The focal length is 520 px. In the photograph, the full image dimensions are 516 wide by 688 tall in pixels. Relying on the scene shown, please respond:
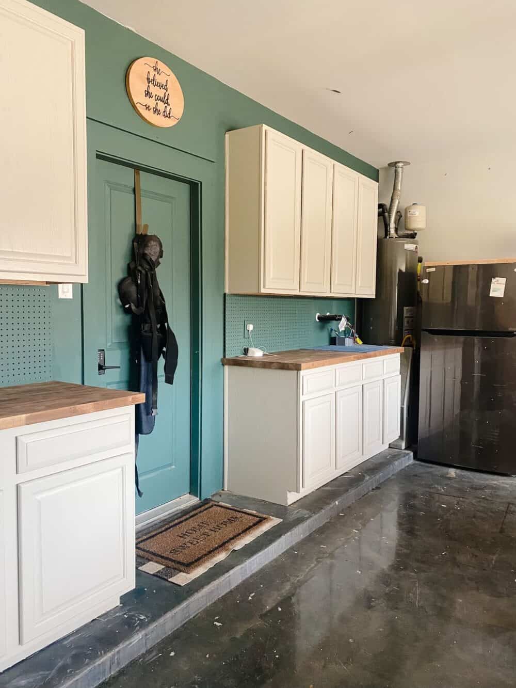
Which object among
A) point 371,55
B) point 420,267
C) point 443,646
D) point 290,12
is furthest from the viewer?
point 420,267

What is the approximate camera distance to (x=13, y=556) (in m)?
1.64

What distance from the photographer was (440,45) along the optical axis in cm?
281

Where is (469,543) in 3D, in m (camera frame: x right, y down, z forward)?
(1.19, 1.12, 2.90)

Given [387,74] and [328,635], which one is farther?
[387,74]

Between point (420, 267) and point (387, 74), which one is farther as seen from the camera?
point (420, 267)

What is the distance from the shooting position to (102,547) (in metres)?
1.94

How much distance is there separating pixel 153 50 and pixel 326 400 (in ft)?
7.40

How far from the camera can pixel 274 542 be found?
2.66 meters

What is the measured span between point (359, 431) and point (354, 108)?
234cm

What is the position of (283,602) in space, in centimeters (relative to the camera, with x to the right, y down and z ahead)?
(11, 115, 228)

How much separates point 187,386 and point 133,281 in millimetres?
791

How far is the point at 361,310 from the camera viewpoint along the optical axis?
16.3ft

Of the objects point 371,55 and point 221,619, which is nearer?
point 221,619

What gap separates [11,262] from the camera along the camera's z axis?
188 cm

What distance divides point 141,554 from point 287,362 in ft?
4.29

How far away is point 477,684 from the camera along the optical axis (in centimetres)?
180

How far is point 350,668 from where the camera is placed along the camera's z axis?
1876 mm

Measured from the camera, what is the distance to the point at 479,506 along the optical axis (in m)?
3.44

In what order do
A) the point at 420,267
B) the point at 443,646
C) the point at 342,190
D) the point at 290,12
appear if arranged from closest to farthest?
the point at 443,646 → the point at 290,12 → the point at 342,190 → the point at 420,267

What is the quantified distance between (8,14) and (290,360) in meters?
2.15

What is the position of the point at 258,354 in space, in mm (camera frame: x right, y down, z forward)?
(2, 68, 3389)

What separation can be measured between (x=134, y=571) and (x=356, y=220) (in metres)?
3.12
